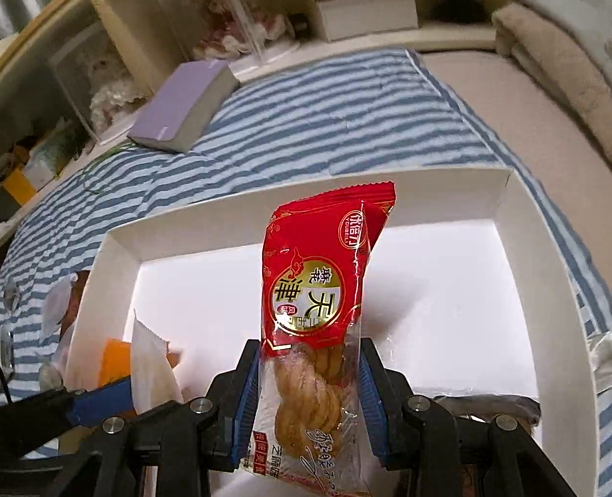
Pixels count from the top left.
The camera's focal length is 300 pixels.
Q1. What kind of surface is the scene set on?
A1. It is set on a surface covered with blue and white striped fabric.

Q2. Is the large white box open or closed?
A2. The large white box is open at the top.

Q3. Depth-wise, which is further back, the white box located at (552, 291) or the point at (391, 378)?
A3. Probably the white box located at (552, 291).

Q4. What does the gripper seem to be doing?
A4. It seems to be picking up or putting down a red and clear snack packet.

